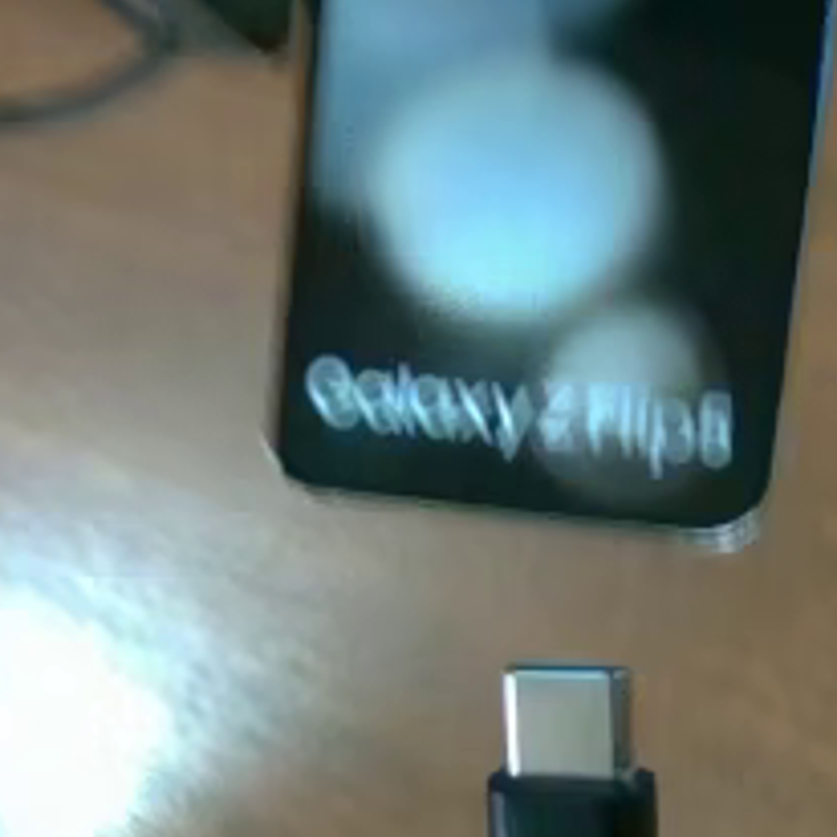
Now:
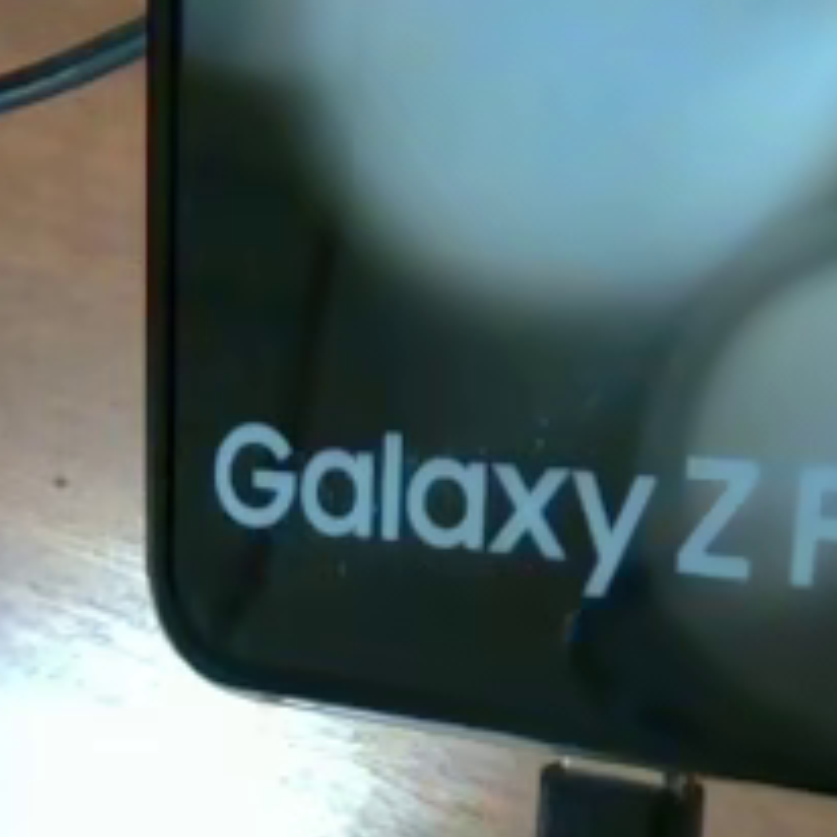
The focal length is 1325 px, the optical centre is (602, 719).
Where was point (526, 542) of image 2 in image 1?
moved
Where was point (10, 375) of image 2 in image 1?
out of view
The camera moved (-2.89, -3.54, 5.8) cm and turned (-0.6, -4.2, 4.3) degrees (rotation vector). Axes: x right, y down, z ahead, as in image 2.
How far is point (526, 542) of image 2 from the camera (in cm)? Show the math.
Match in image 1: it moved, so can't triangulate
Depth ~ 7.8 cm
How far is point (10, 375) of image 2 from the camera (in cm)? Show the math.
Match in image 1: out of view, so can't triangulate
Depth ~ 36.7 cm
